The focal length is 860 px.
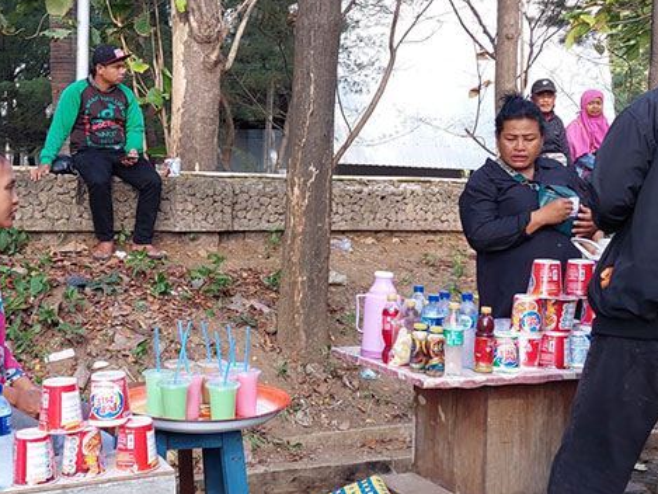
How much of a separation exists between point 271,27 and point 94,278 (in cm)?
802

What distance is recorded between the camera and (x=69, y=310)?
20.3 feet

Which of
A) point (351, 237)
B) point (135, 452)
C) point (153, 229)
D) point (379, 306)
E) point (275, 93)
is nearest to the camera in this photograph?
point (135, 452)

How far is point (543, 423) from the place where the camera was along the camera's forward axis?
12.7 ft

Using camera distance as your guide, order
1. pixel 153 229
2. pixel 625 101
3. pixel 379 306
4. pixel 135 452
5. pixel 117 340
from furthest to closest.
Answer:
pixel 625 101, pixel 153 229, pixel 117 340, pixel 379 306, pixel 135 452

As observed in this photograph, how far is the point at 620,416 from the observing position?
9.91 feet

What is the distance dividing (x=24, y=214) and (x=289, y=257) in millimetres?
2392

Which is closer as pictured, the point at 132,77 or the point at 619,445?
the point at 619,445

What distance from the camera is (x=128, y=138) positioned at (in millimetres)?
6905

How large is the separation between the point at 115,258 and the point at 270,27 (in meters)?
7.62

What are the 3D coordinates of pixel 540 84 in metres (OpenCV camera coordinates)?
(1.74, -1.33, 7.05)

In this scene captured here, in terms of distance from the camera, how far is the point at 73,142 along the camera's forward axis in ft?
22.5

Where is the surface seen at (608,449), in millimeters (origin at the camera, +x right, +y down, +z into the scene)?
(1009, 733, 3062)

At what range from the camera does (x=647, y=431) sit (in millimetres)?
3018

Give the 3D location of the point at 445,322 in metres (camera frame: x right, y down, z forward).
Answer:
(0.51, 0.33, 3.71)

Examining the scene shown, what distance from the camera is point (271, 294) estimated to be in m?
6.92

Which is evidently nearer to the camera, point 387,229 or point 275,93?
point 387,229

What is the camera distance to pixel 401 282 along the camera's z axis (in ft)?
25.8

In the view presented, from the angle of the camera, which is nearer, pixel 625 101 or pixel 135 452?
pixel 135 452

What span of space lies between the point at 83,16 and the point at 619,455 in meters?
6.32

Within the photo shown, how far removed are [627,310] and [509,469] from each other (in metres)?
1.17

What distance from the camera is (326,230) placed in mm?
6078

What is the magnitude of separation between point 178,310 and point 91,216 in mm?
1367
